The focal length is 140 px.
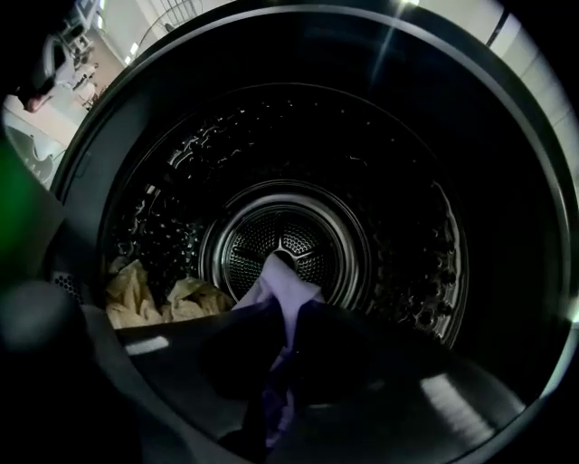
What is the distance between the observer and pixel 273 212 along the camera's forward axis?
1.686 ft

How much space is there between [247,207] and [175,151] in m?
0.31

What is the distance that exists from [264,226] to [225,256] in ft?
0.62

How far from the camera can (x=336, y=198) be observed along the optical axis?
0.48 metres

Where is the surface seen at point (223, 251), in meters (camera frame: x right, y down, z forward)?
(-0.244, 0.070, 0.500)

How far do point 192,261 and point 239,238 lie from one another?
199mm

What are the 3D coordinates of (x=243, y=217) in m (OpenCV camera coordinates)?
(-0.162, -0.059, 0.506)

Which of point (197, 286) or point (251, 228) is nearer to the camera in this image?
point (197, 286)

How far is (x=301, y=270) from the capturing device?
1.552 feet

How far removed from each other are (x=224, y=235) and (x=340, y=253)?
1.440 ft

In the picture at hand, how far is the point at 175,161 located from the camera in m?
0.24

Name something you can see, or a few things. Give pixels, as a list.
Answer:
- purple garment (277,279)
- drum (398,236)

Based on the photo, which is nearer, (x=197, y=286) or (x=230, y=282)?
(x=197, y=286)

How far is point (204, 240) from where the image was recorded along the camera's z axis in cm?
47.9

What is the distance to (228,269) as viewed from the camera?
0.50 meters

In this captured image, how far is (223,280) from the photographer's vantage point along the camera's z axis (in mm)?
491

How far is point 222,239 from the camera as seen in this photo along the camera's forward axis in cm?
50.0
